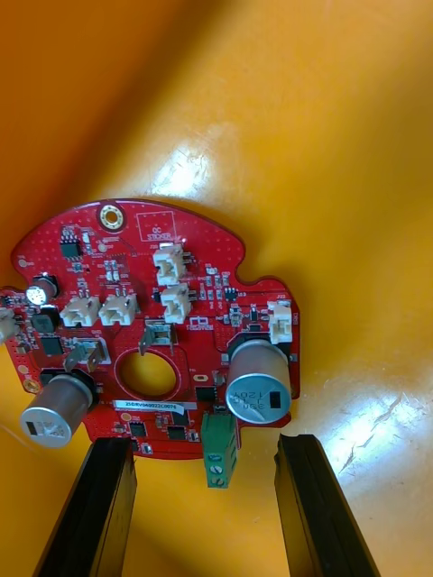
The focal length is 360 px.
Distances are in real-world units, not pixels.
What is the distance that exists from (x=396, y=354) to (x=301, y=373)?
0.03 metres

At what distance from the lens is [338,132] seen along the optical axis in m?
0.09

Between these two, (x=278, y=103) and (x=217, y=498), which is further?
(x=217, y=498)

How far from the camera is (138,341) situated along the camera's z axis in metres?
0.10

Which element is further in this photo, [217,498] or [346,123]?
[217,498]

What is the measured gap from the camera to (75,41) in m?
0.07

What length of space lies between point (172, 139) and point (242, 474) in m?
0.11

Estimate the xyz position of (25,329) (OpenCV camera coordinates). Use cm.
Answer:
(-5.6, 1.5, 10.8)

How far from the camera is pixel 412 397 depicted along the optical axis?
10.6 cm

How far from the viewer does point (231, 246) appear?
8.8cm

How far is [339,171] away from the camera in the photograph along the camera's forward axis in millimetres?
92

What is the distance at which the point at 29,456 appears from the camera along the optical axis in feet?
0.44

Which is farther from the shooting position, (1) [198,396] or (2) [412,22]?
(1) [198,396]

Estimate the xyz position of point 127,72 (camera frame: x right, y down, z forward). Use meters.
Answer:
(-0.020, -0.052, 0.088)

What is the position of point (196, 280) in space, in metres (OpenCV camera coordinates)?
(-0.003, 0.000, 0.093)

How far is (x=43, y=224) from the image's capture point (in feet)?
0.30

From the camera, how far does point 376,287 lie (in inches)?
3.88

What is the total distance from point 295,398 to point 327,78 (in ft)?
0.28

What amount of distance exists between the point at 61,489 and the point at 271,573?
8.7cm

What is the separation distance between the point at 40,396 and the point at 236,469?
70 millimetres

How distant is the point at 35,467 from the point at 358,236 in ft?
0.46
